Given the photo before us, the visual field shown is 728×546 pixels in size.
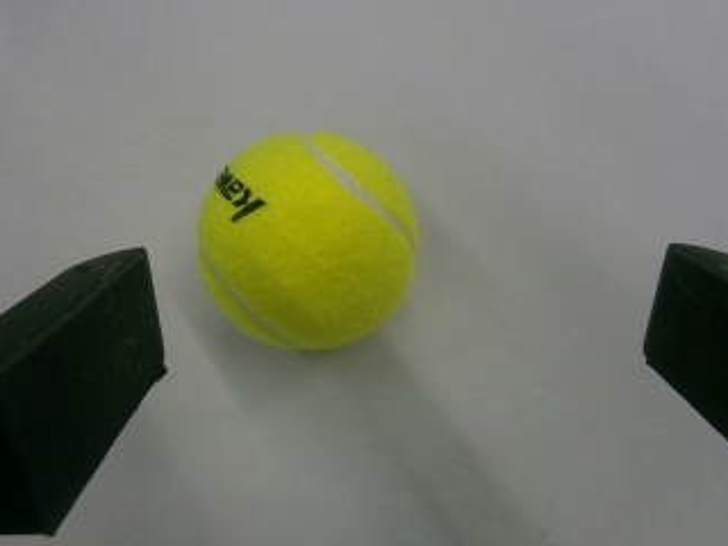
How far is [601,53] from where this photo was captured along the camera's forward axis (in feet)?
0.817

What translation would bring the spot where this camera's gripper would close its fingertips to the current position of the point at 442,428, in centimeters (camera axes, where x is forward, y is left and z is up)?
(4.7, -1.6, -4.4)

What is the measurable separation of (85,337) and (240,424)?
0.322ft

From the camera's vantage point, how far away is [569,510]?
149 mm

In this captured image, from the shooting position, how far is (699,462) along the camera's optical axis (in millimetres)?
156

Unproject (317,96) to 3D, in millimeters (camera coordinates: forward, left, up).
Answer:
(227, 21, 81)

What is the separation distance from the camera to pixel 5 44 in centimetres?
23.8

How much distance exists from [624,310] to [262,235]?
0.136 m

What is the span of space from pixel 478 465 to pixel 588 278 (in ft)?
0.270

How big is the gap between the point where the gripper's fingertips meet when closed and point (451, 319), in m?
0.069

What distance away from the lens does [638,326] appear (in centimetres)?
17.8

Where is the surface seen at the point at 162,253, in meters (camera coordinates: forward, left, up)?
(0.186, 0.076, 0.007)

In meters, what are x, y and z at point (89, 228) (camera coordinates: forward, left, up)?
(0.191, 0.106, 0.017)

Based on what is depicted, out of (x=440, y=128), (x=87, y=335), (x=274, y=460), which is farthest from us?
(x=440, y=128)

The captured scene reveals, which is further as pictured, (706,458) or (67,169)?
(67,169)

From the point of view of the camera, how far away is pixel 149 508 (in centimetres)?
14.7

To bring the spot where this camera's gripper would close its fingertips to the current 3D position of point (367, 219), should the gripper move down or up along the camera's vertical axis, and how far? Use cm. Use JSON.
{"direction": "up", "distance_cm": 2.0}

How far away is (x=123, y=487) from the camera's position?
150 mm

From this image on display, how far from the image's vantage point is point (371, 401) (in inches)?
6.43

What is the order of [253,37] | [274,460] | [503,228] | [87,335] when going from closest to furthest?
[87,335], [274,460], [503,228], [253,37]

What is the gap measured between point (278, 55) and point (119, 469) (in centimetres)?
19.1

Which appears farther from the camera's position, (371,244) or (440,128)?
(440,128)

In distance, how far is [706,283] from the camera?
7.2 centimetres

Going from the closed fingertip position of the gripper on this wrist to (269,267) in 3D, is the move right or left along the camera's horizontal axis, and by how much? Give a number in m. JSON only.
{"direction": "left", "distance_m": 0.033}

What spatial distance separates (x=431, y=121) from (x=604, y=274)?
0.322 feet

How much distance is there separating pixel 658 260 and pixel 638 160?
5.1cm

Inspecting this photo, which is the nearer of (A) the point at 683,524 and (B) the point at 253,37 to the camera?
(A) the point at 683,524
